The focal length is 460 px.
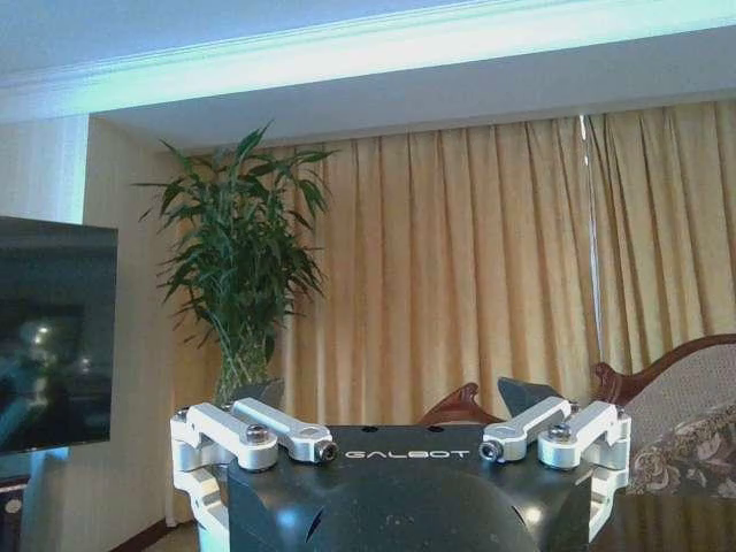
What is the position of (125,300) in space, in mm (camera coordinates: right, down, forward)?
(-1326, 103, 2435)

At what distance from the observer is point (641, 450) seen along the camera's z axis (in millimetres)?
1668

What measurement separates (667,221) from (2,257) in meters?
3.172

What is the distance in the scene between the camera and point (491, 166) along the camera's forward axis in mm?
2642

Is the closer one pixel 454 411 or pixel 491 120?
pixel 454 411

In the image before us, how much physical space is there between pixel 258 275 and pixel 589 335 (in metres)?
1.744

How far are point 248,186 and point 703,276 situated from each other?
2.407m

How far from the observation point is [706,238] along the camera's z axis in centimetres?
240.4

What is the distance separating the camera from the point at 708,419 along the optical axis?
1.606 meters

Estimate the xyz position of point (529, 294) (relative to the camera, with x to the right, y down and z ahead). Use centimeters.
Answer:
(88.3, 7.4, 250.2)

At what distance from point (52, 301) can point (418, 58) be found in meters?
1.871

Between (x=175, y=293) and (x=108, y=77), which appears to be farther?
(x=175, y=293)

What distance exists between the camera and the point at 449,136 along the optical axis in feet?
8.909

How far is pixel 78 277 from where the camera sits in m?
1.946

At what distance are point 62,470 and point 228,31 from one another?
2.123 meters

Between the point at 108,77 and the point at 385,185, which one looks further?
the point at 385,185

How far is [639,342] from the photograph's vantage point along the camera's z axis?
2387mm

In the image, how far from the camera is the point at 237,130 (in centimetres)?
252.5

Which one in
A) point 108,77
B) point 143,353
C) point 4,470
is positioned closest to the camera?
point 4,470

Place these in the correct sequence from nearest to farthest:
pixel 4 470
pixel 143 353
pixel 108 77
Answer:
pixel 4 470, pixel 108 77, pixel 143 353

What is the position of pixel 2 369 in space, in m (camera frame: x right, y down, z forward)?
(-1.436, 0.344, 1.748)

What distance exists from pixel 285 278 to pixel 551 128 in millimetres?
1757

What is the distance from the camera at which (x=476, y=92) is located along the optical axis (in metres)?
2.218
